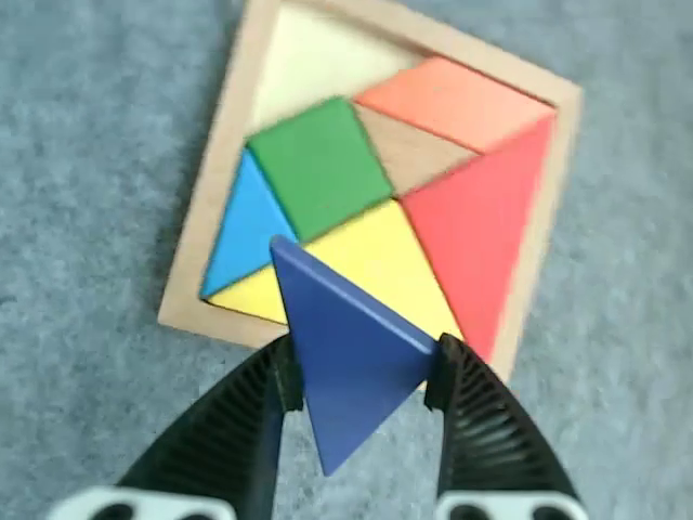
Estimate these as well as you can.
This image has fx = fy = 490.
<question>Does the orange parallelogram near 455,100 fall at a range of less than 8 cm from the camera? (yes/no)</question>
<answer>No</answer>
<question>Who is nearer to the camera, the red triangle near 487,228 or the tray near 197,222?</question>
<answer>The tray</answer>
<question>Is the small brown triangle near 412,163 further away from the camera than the dark blue triangle near 352,347? (yes/no)</question>
<answer>Yes</answer>
<question>So how far away from us is the light blue triangle near 244,232 in this picture in cm?</question>
<answer>Approx. 14.7 cm</answer>
<question>How far does the yellow triangle near 374,255 lie from the point of view of this shot in cm?</question>
<answer>Approx. 15.8 cm</answer>
<question>Determine the distance from the tray near 197,222 to the dark blue triangle near 352,347. Use cm.</question>
<answer>Approx. 6.5 cm</answer>
